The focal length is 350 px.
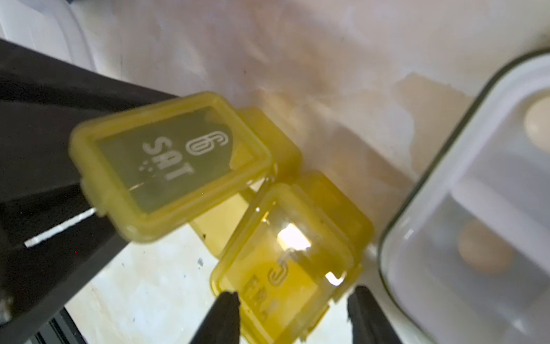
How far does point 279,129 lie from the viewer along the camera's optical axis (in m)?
0.118

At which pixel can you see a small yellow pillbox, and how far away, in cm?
(288, 282), 9.8 cm

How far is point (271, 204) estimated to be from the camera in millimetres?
98

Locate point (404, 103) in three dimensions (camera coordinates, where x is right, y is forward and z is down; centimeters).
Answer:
(3.5, 9.2, -1.8)

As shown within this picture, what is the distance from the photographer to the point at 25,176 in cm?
7.2

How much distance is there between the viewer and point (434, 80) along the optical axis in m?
0.086

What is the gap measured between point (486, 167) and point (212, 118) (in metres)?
0.066

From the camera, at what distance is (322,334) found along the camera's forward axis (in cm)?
12.7

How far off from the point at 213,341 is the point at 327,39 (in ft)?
0.257

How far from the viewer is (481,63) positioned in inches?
3.10

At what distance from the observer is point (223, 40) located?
0.404 ft

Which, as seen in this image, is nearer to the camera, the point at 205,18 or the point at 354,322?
the point at 354,322

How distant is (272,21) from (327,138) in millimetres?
40

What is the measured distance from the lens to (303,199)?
9.6cm

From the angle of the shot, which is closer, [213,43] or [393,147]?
[393,147]

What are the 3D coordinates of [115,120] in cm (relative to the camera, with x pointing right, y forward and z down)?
(-3.5, 7.8, -1.1)

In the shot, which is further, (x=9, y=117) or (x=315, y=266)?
(x=315, y=266)

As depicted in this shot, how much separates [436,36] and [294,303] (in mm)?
74
